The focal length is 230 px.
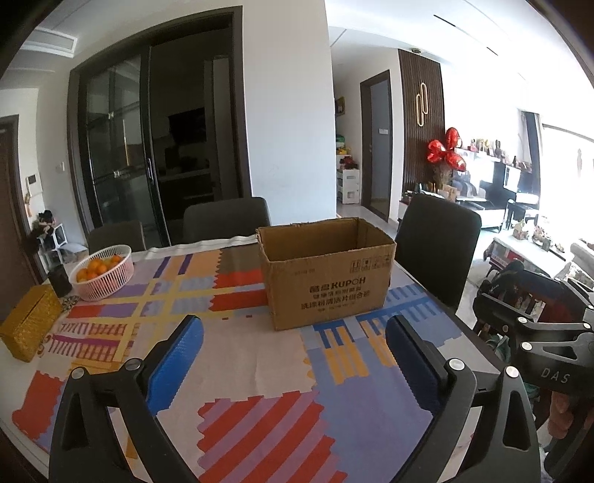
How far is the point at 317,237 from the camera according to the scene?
0.496 metres

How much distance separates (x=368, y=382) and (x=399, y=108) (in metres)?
2.819

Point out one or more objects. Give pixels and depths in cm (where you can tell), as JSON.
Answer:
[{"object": "cardboard box", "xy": [327, 275], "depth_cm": 36.8}, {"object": "small dark cup", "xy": [59, 279]}, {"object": "patterned cloth", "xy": [237, 356], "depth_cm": 35.5}, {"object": "gold woven box", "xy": [29, 327]}]

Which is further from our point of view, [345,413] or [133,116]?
[133,116]

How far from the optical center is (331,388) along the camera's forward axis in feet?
0.969

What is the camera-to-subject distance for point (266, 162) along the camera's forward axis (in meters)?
1.425

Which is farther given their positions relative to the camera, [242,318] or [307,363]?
[242,318]

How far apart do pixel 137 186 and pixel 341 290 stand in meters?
1.773

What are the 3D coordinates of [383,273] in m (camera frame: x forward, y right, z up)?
(0.396, 0.164, -0.038)

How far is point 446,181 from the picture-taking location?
2.305 meters

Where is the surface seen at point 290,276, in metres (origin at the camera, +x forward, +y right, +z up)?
(0.354, -0.005, -0.037)

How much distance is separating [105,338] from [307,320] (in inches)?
18.09

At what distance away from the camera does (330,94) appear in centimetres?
126.7

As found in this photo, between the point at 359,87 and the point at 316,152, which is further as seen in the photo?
the point at 359,87

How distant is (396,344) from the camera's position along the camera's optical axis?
0.314ft

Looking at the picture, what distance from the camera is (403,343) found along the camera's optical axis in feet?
0.293

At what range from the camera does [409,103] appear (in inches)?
76.66

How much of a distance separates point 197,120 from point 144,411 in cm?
218.1
